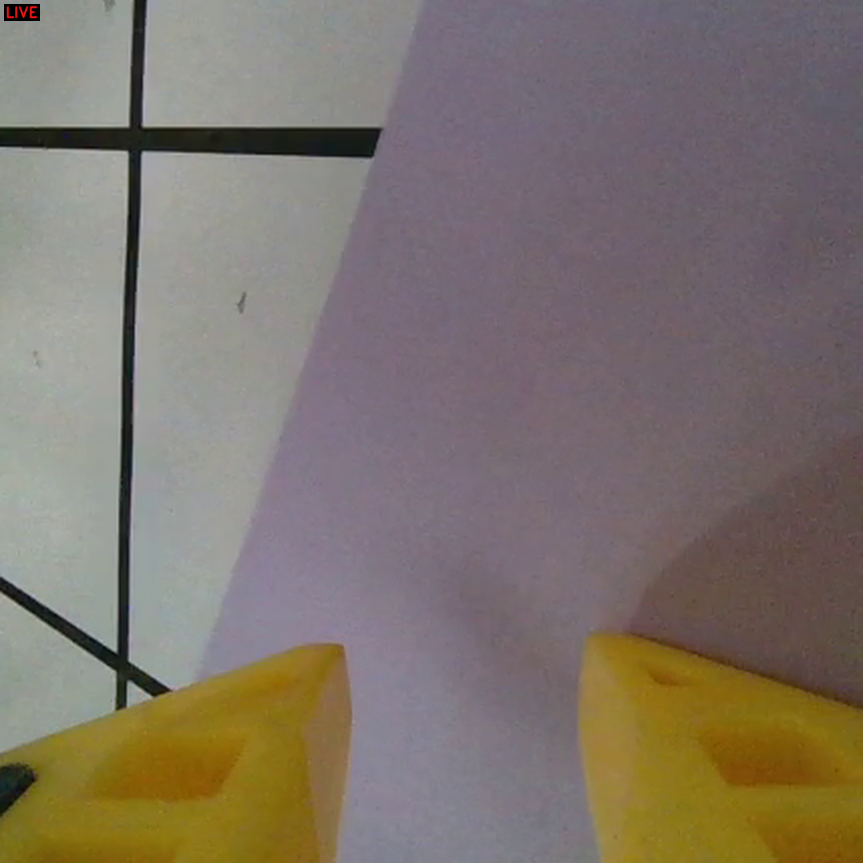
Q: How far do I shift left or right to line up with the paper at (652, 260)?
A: 2.0 cm right
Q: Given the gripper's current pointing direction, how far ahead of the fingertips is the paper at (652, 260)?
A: 1.5 cm
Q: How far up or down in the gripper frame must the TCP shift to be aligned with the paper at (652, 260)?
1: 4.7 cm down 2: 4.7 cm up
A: 2: 4.7 cm up
